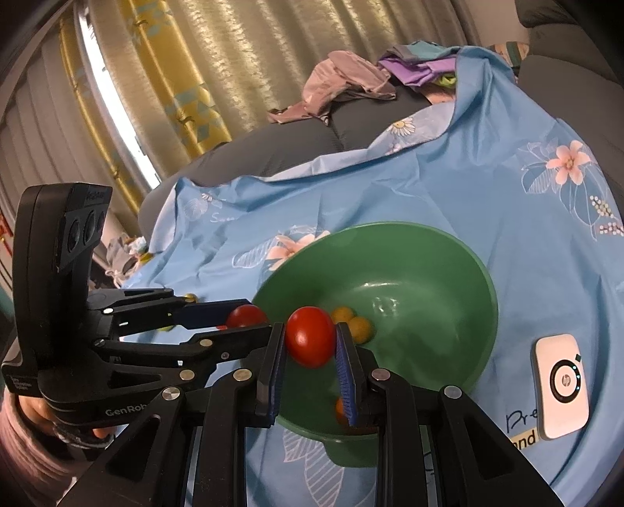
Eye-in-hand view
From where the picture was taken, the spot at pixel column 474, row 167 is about 16 in away.
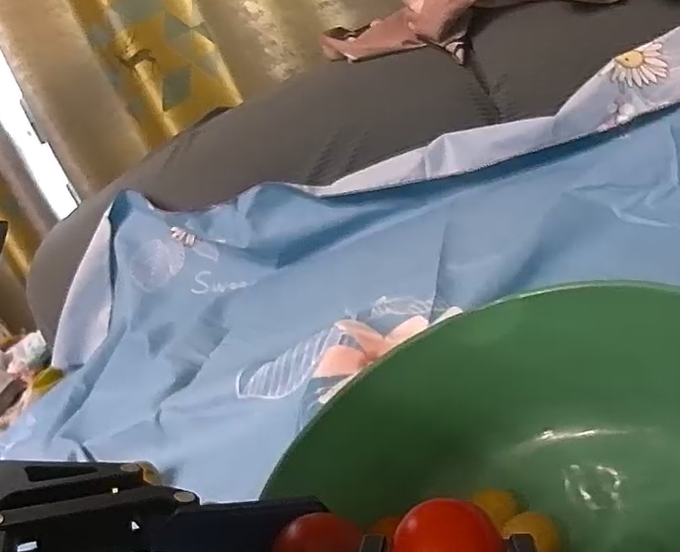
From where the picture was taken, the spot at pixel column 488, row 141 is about 22 in away.
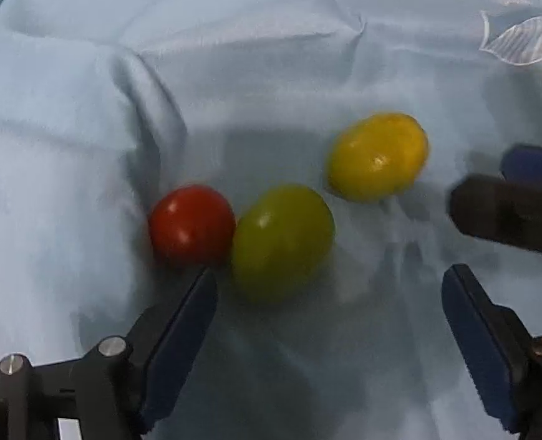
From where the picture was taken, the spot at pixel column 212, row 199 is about 5 in away.
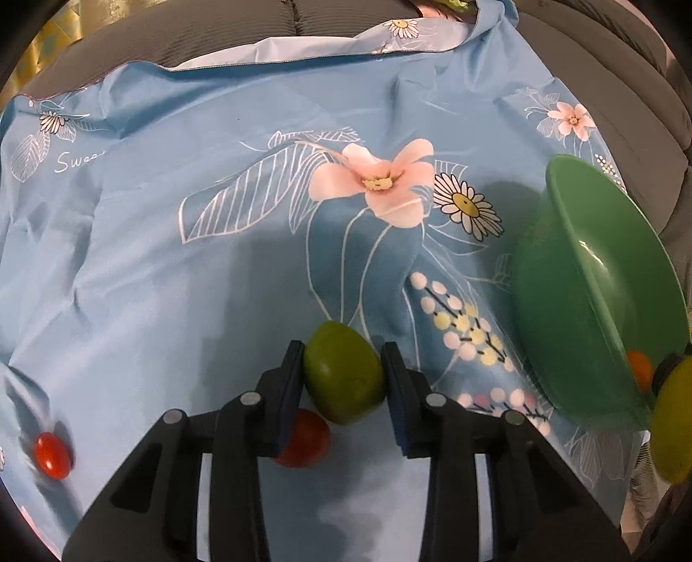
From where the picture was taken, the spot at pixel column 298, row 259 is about 6 in away.
